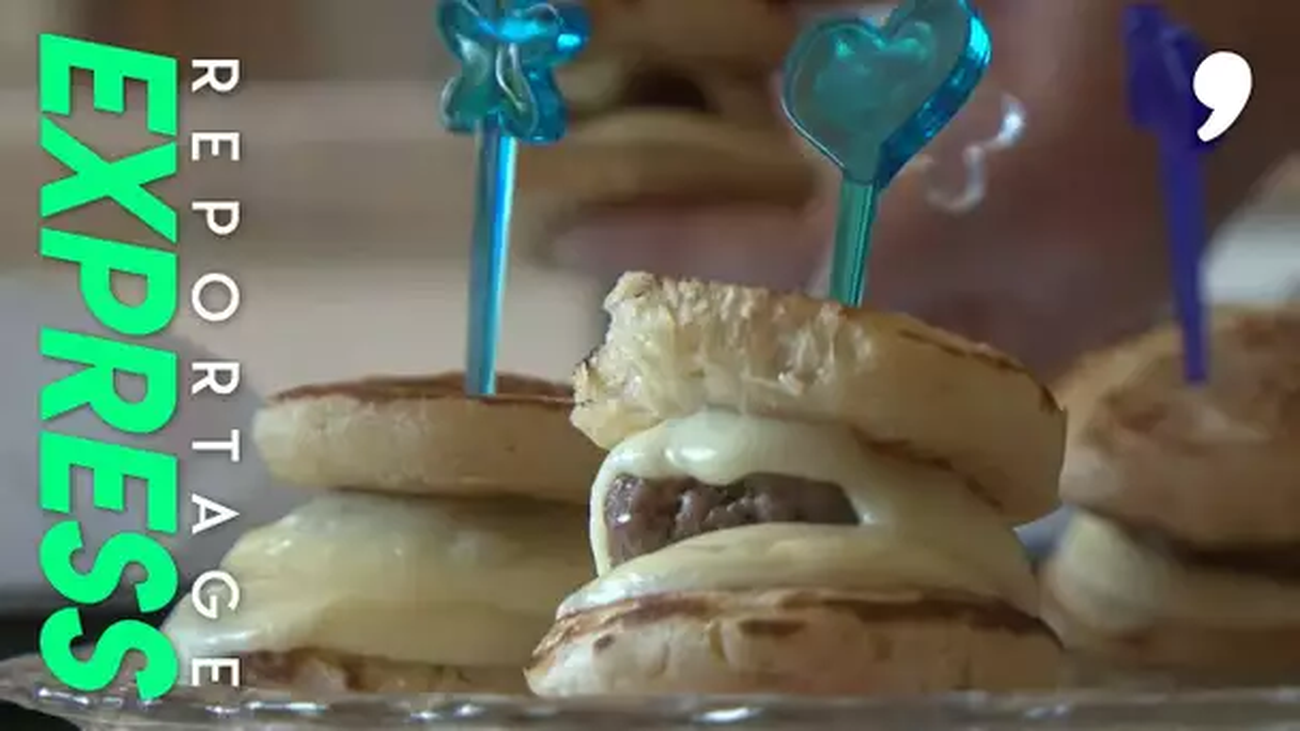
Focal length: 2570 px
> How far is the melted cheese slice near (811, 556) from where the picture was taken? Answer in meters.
0.252
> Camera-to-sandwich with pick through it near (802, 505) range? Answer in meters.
0.264
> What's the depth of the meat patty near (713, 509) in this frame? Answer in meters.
0.265
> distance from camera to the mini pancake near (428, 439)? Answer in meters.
0.303
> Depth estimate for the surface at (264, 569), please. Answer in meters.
0.312
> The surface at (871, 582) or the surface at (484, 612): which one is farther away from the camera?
surface at (484, 612)
